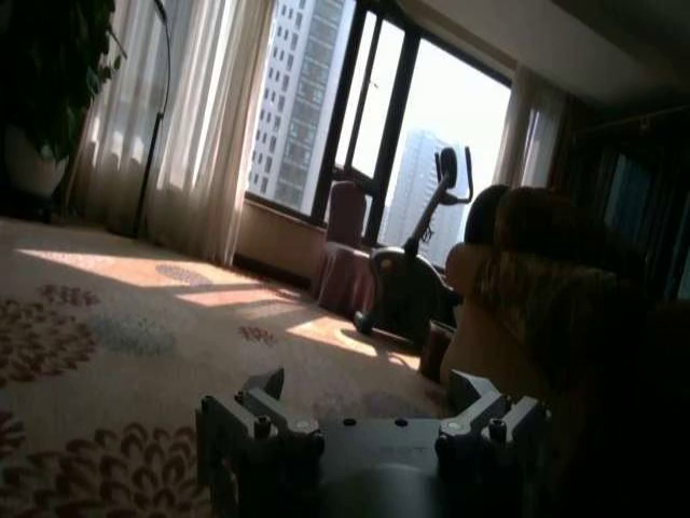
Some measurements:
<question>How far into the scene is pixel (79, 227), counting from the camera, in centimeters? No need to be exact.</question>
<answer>Depth: 251 cm.</answer>
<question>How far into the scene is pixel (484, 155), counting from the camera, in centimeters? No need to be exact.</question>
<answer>Depth: 389 cm.</answer>
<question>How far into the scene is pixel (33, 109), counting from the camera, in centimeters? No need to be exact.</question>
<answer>Depth: 207 cm.</answer>
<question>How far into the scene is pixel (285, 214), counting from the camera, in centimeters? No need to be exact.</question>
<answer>Depth: 335 cm.</answer>
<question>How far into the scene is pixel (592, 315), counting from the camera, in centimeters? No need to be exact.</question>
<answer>Depth: 107 cm.</answer>
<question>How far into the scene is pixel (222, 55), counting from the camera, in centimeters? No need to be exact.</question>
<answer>Depth: 303 cm.</answer>
